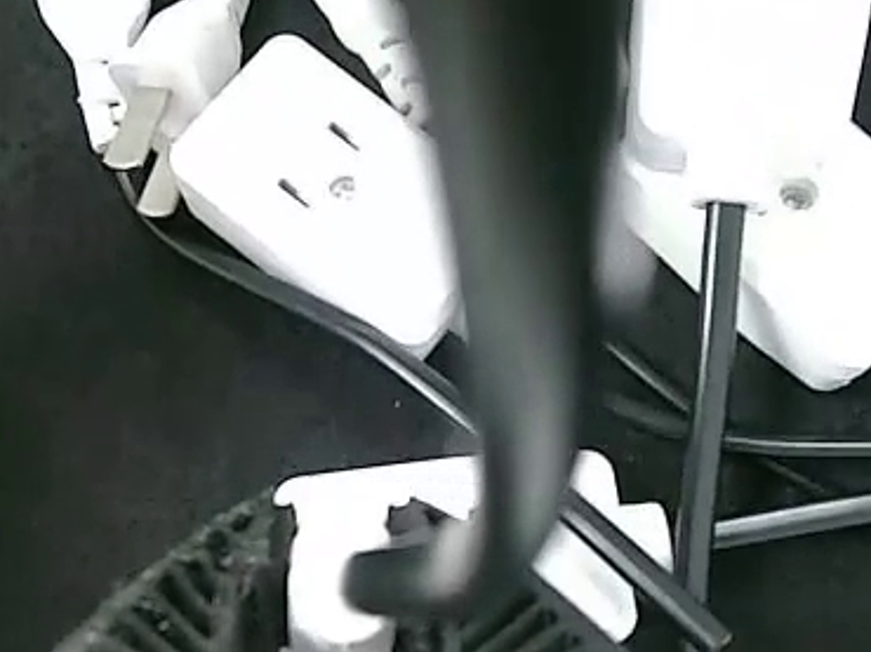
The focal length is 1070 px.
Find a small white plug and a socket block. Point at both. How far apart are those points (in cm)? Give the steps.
Small white plug: pixel (347, 570), depth ≈ 12.1 cm
Socket block: pixel (314, 173), depth ≈ 16.5 cm
Difference across the image ≈ 5.5 cm
Depth difference = 16.5 - 12.1 = 4.4 cm
Distance = √(difference across the image² + depth difference²) = √(5.5² + 4.4²) = 7.0 cm
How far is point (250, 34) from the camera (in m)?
0.193
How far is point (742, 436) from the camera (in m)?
0.167
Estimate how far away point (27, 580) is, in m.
0.173
